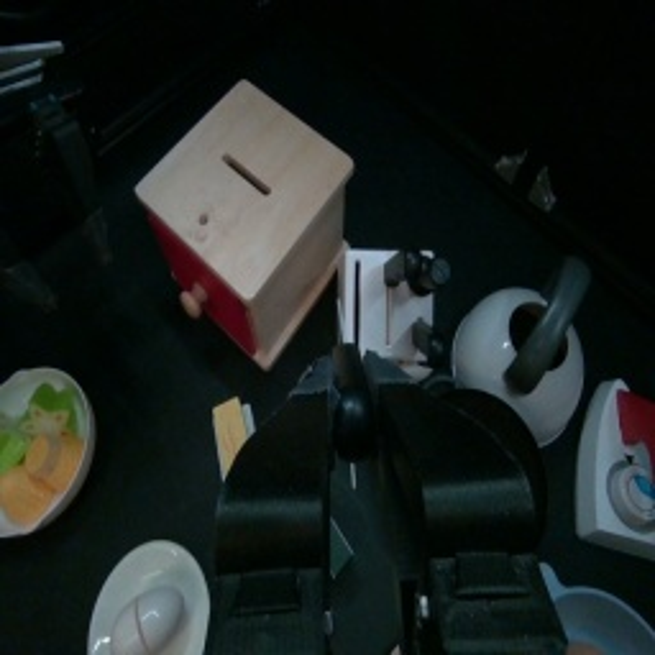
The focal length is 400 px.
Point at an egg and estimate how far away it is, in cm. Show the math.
Position in the image: (149, 623)
Opposite edges: (116, 620), (180, 620)
Apparent size = 180 - 116 = 64 px
Real size ~ 5.2 cm
Depth = focal length * real size / apparent size = 400 * 5.2 / 64 = 32.5 cm
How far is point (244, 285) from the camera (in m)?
0.349
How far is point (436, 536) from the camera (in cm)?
7.3
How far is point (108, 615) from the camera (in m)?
0.363
